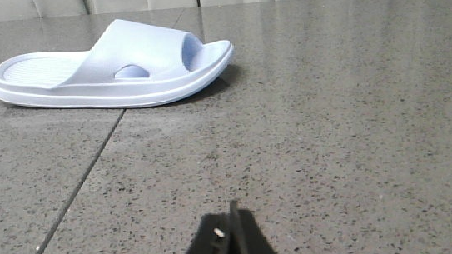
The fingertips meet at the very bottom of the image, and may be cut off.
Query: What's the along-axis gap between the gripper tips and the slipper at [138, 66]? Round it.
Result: 0.26 m
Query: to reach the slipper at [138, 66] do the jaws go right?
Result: No
